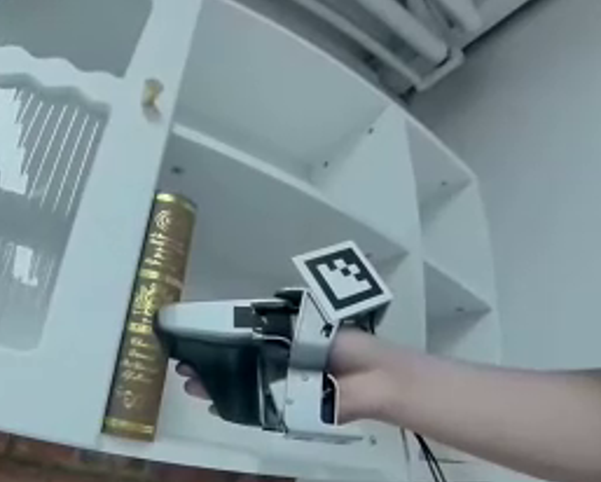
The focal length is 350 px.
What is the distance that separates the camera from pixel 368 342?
11.40 inches

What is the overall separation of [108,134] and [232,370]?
0.795 ft

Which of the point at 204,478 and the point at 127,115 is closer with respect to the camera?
the point at 127,115

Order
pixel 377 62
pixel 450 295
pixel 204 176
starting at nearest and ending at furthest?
1. pixel 204 176
2. pixel 450 295
3. pixel 377 62

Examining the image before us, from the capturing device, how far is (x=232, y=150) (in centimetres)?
40.4

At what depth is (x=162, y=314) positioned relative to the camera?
263 millimetres

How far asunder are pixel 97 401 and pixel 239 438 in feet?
1.256

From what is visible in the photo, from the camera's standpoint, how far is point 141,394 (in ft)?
0.759

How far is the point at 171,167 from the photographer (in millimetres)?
406

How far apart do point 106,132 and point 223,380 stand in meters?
0.251

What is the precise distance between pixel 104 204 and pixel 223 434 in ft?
1.384

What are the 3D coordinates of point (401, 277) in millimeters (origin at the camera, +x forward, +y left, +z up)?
(558, -150, -50)

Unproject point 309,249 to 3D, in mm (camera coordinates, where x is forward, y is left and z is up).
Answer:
(571, -15, -12)

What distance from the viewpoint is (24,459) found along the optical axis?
1.114ft

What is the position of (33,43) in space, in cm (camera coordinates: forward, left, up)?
(29.0, 24.8, 22.7)

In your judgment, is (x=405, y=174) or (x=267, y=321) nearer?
(x=267, y=321)

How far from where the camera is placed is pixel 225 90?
677mm

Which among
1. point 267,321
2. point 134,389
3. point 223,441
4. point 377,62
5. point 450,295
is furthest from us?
point 377,62

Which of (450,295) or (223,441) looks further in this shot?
(450,295)

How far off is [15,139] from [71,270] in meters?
0.138

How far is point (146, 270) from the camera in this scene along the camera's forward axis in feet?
0.889

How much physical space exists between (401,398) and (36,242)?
12.51 inches

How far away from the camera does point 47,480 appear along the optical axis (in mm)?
350
